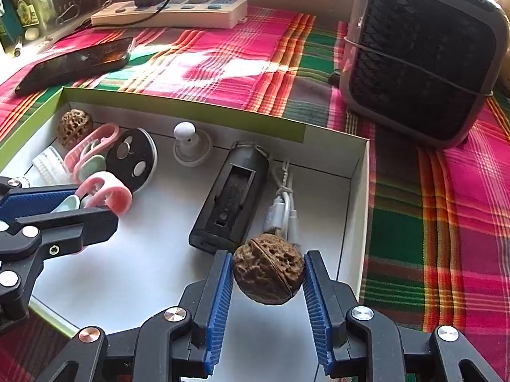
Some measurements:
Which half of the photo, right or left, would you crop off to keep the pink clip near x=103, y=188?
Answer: right
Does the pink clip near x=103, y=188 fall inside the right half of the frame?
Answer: no
